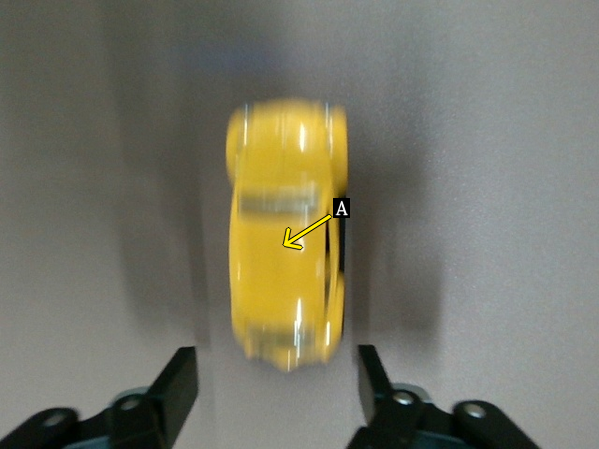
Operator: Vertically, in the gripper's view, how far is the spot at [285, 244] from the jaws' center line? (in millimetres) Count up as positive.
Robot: +59
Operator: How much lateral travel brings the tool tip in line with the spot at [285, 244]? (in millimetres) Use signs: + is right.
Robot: +5
